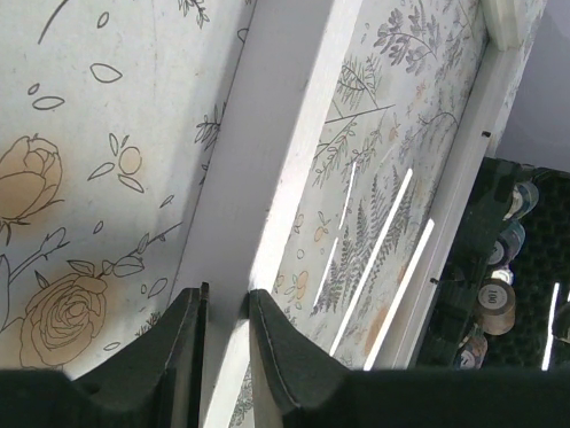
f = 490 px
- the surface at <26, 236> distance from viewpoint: 10.3 centimetres.
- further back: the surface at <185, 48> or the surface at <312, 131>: The surface at <312, 131>.
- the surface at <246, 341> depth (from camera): 15.4 centimetres.
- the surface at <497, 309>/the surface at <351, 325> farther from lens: The surface at <497, 309>.
